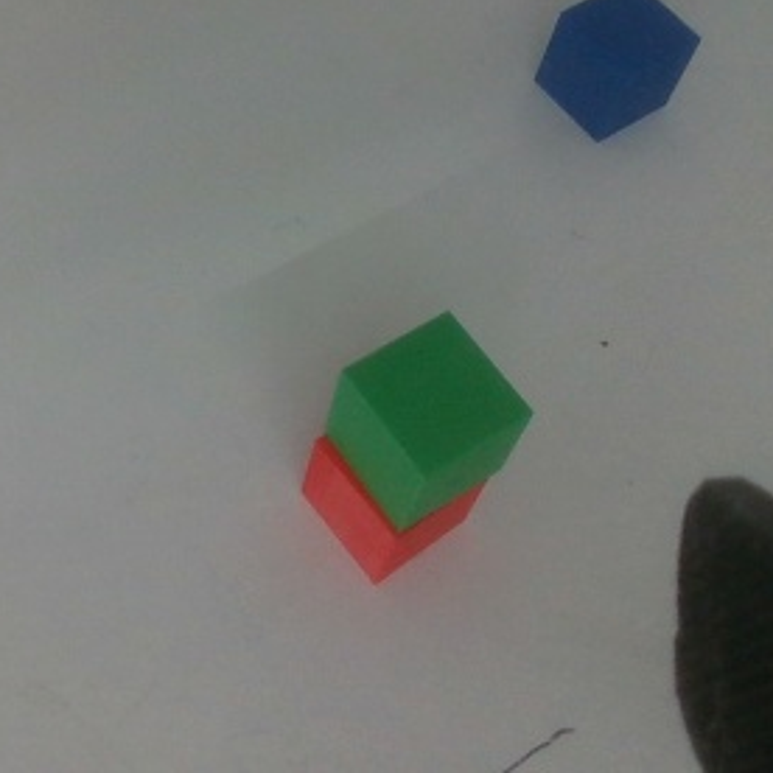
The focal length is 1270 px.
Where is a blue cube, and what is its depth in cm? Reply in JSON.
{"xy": [625, 43], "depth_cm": 61.5}
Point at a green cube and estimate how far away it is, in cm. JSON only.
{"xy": [432, 418], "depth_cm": 42.9}
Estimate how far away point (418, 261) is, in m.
0.621
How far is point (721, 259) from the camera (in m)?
0.625
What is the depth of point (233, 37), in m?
0.705
